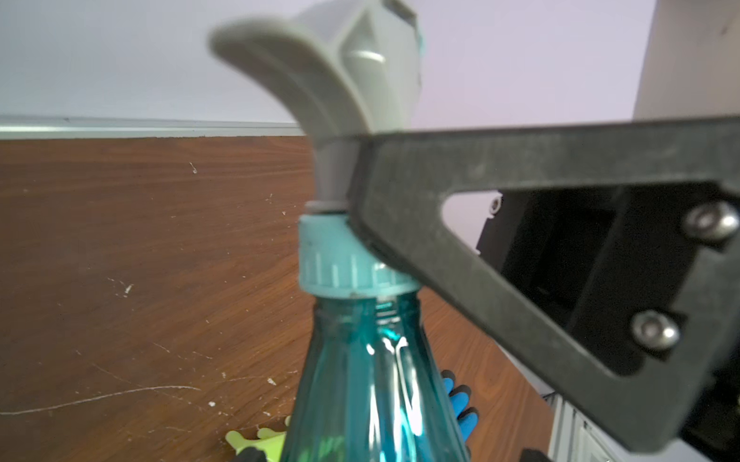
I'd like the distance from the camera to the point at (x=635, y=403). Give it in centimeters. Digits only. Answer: 5.9
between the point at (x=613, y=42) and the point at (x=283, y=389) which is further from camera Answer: point at (x=613, y=42)
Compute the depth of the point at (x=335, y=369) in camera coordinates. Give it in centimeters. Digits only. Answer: 6.5
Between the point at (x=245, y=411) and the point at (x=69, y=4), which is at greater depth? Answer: point at (x=69, y=4)
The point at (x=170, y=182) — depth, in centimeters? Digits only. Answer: 42.2
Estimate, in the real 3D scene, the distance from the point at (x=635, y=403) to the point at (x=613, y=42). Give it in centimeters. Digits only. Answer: 55.8
